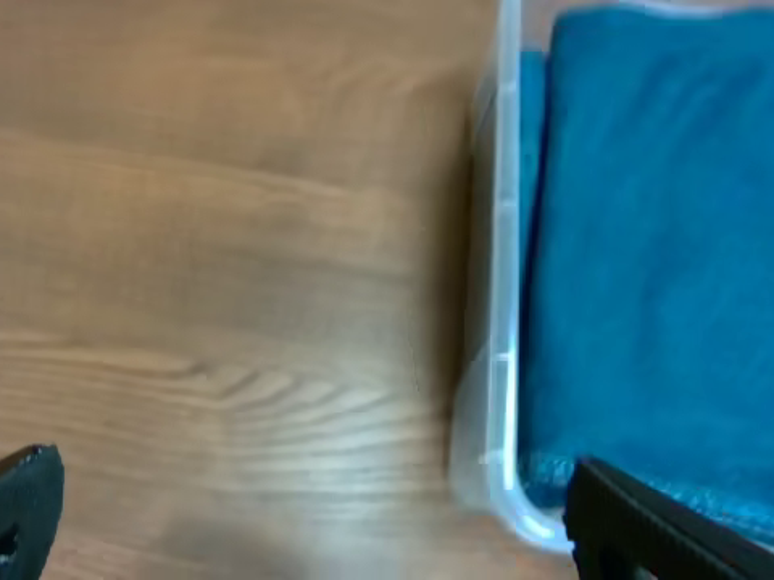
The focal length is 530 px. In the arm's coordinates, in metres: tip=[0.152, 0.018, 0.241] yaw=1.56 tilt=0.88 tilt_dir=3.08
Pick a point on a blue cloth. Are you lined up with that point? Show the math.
Blue cloth: pixel (673, 353)
Going straight down, the gripper lands at: (287, 510)
Gap right in the image ≈ 0.186 m
Gap up in the image ≈ 0.070 m
Image right, in the arm's axes = (cos(yaw), sin(yaw)) = (cos(1.56), sin(1.56)) = (0.011, 1.000)
Image up, in the arm's axes = (-sin(yaw), cos(yaw)) = (-1.000, 0.011)
Move = gap right · image right + gap up · image up = 0.186 · (0.011, 1.000) + 0.070 · (-1.000, 0.011) = (-0.068, 0.187) m
Target = tip + move = (0.152, 0.018) + (-0.068, 0.187) = (0.084, 0.205) m
Length of the move = √((-0.068)² + 0.187²) = 0.199 m
Lined up (within 0.02 m)? 0.199 ≥ 0.02, so no
